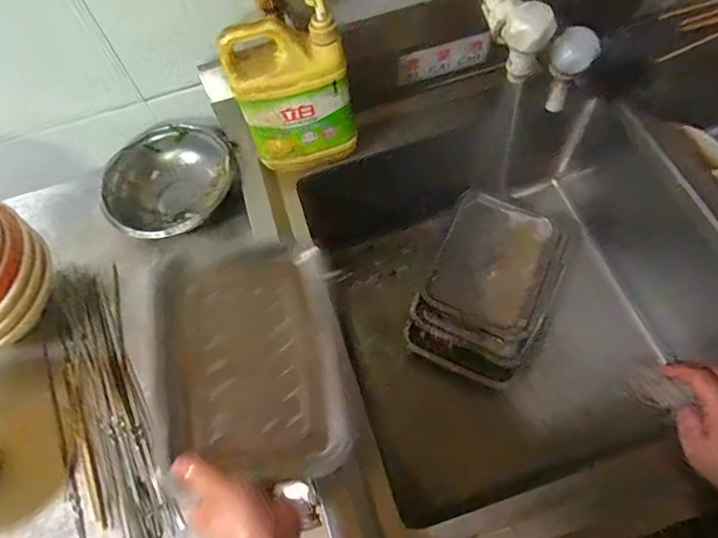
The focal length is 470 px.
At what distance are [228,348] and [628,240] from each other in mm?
721

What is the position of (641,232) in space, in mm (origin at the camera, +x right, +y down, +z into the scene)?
(486, -63, 817)

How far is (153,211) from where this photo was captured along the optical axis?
78.4 centimetres

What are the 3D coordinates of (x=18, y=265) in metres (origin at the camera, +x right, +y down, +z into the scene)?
(-0.455, -0.005, 0.636)

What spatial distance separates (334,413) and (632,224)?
0.65 meters

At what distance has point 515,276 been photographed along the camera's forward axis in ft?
2.84

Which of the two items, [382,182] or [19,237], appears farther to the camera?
[382,182]

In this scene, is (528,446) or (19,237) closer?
(19,237)

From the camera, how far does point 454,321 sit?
0.84 metres

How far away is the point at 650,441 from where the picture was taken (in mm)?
532

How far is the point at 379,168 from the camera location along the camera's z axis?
892 mm

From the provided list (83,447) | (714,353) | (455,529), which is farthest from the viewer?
(714,353)

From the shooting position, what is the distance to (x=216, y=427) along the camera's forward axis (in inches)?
19.28

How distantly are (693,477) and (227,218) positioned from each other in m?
0.72

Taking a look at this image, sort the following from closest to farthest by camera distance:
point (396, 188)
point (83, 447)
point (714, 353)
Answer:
1. point (83, 447)
2. point (714, 353)
3. point (396, 188)

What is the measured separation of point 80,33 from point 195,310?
63.6cm

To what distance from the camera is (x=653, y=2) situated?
0.91 metres

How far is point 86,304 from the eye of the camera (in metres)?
0.72

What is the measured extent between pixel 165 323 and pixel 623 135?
768mm

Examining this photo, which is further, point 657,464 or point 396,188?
point 396,188

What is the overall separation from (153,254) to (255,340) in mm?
341

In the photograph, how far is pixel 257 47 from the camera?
0.58 meters

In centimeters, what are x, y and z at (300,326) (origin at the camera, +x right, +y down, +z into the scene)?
(-6.6, 6.5, 53.1)
